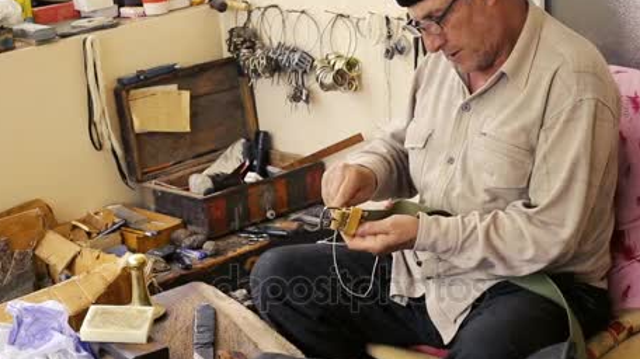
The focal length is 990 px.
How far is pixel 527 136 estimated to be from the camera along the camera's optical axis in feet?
6.34

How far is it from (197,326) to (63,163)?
1.50 metres

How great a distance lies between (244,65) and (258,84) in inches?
4.4

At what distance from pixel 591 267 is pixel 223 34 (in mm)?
2112

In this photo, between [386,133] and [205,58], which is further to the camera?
[205,58]

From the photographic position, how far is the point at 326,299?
85.9 inches

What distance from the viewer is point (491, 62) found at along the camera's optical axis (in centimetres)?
199

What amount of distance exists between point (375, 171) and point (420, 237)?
321 mm

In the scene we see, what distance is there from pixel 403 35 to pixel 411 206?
3.40 feet

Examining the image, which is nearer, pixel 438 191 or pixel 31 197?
pixel 438 191

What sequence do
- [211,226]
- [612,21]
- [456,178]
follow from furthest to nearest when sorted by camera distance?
[211,226] → [612,21] → [456,178]

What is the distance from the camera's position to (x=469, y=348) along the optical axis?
5.94 feet

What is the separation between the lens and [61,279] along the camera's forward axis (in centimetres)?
308

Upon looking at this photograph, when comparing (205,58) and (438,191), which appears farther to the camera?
(205,58)

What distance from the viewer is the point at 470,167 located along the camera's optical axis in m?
2.02

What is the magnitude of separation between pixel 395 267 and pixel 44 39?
1713mm

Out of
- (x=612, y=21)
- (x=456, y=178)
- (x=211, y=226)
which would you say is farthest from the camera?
(x=211, y=226)

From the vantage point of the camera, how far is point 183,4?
3668 mm

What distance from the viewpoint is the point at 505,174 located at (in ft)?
6.42

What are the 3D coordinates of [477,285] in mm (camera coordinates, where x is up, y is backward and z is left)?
(-214, -1989, -319)

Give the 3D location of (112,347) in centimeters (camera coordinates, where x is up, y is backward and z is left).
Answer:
(-33, -197, 41)

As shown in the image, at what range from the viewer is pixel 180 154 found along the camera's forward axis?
3.67 meters

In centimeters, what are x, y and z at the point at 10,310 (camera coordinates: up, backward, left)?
(-28, -213, 66)
